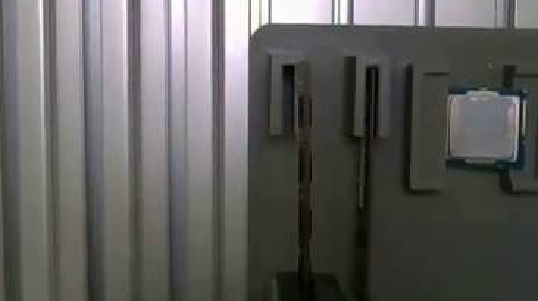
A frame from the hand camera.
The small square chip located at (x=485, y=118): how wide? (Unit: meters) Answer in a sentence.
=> Side to side, the width of the small square chip located at (x=485, y=118) is about 0.034 m.
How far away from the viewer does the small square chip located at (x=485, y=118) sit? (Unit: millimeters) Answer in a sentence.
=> The small square chip located at (x=485, y=118) appears at a camera distance of 264 mm.
